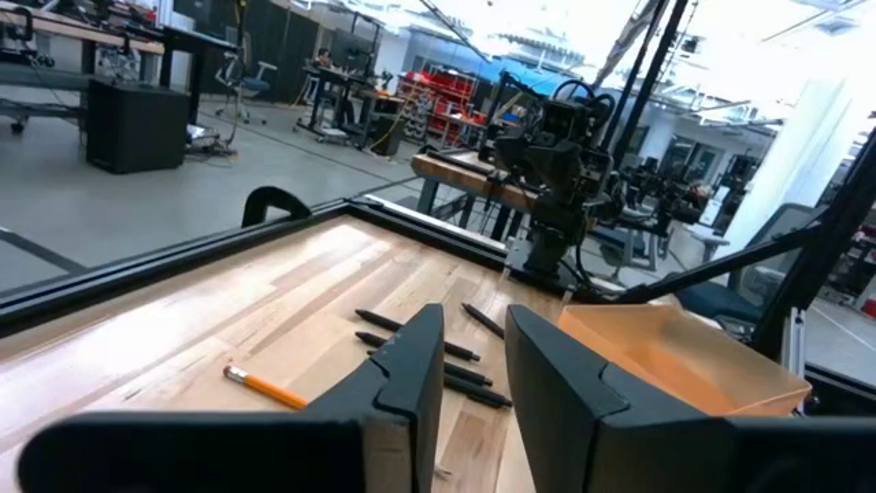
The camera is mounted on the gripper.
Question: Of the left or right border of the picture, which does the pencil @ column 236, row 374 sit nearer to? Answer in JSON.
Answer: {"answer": "left"}

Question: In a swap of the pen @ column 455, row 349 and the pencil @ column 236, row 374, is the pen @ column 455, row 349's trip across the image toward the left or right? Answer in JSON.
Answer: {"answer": "left"}

